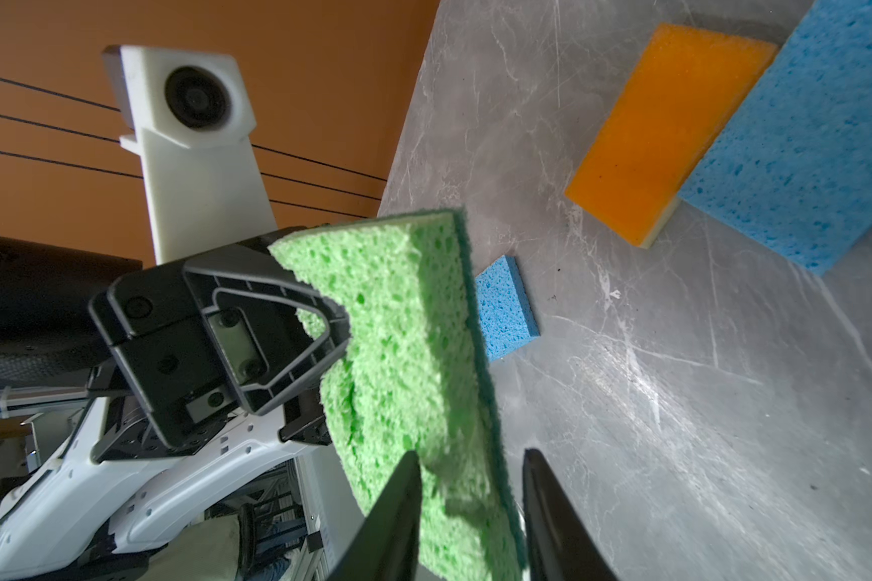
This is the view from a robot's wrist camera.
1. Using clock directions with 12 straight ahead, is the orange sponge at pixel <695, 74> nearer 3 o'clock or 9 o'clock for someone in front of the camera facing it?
9 o'clock
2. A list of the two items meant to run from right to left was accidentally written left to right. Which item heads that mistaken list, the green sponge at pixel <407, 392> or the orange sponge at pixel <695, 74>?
the green sponge
